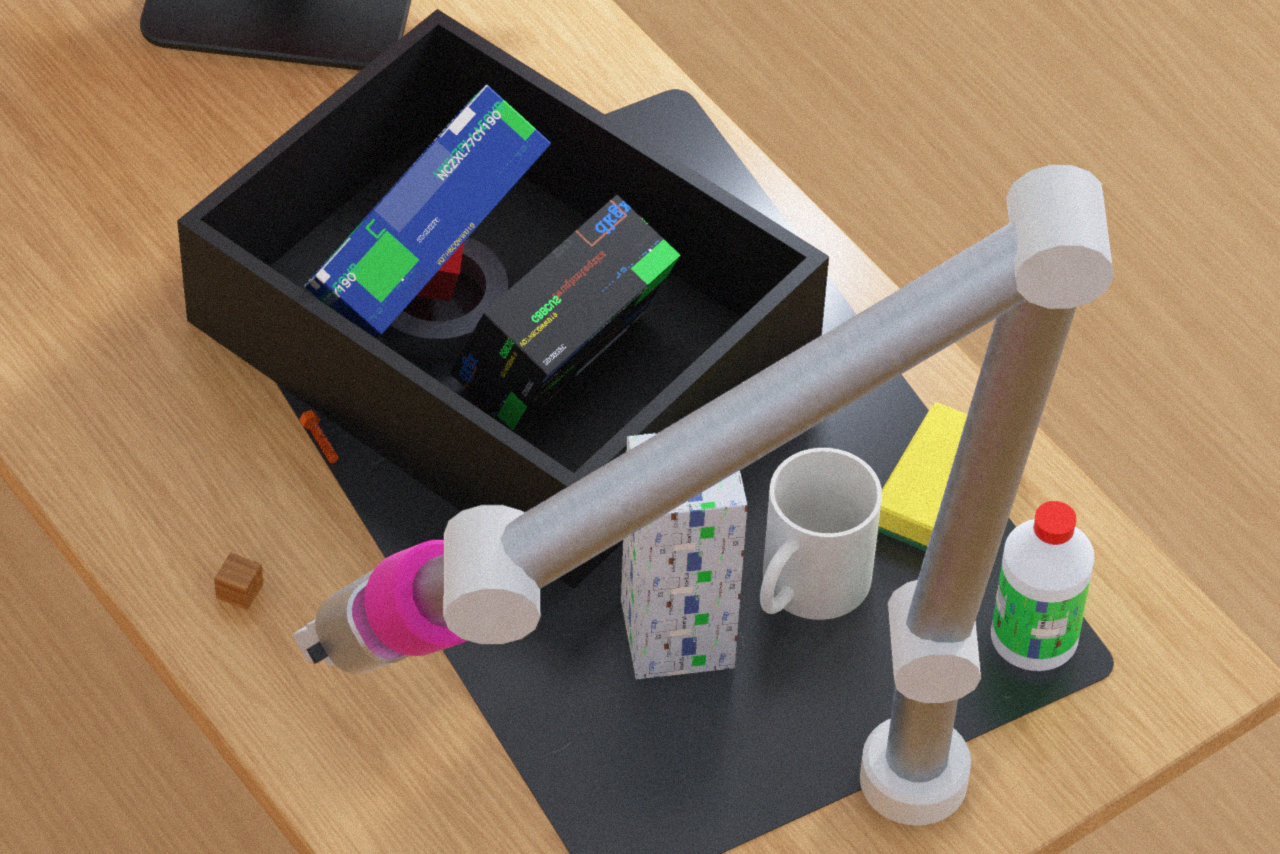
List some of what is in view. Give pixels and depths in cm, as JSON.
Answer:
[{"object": "box", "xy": [686, 583], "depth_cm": 281.2}]

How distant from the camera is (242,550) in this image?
2964 mm

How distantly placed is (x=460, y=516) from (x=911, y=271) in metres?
1.863

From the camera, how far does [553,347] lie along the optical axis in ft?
9.686

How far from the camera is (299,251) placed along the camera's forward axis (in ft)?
10.315

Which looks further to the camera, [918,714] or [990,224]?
[990,224]

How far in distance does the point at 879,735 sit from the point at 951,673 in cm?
16.2

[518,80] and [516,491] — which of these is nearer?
[516,491]

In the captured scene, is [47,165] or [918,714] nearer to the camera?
[918,714]

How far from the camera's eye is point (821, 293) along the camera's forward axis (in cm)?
302.8

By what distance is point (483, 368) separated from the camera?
300.0 centimetres

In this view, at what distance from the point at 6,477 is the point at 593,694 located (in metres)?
0.498

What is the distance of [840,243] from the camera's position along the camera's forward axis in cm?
317.0

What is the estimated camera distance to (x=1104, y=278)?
2.360 m

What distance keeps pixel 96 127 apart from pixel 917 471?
0.754m

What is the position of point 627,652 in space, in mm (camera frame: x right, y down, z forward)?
(-9, 167, 2913)

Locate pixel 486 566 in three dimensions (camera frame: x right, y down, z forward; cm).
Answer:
(-9.4, 8.6, 241.4)

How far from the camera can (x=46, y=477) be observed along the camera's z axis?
3.002 m
